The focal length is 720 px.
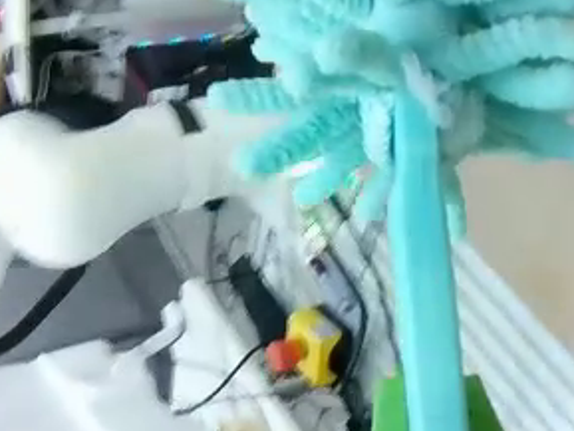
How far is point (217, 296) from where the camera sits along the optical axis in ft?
3.45

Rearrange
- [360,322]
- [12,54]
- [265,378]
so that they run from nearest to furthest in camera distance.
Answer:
1. [360,322]
2. [265,378]
3. [12,54]

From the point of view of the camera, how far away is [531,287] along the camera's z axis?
16.69 inches

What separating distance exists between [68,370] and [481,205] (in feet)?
2.72

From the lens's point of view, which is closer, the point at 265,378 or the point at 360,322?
the point at 360,322

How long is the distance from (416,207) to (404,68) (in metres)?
0.03

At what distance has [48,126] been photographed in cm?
66.0

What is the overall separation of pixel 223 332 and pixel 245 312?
0.06m

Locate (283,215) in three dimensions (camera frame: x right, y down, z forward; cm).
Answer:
(-0.5, 0.0, 80.7)

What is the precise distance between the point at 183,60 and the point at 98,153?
150.0 cm

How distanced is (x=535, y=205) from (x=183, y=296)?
73.6cm

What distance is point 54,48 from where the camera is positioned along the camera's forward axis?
2.11m

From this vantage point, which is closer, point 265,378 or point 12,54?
point 265,378

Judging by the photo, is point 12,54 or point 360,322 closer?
point 360,322

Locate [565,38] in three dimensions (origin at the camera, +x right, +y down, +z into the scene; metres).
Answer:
(0.051, -0.033, 0.124)

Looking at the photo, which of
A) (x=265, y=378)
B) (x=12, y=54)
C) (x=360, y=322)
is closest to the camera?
(x=360, y=322)

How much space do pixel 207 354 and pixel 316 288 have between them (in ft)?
0.68

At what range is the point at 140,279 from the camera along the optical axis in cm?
364.8

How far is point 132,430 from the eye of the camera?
2.835 feet

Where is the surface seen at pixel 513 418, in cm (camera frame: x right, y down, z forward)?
(22.0, 19.9, 66.5)

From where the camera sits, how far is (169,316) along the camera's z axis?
1.11 meters

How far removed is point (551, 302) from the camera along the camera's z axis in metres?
0.41

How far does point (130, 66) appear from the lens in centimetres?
204.5
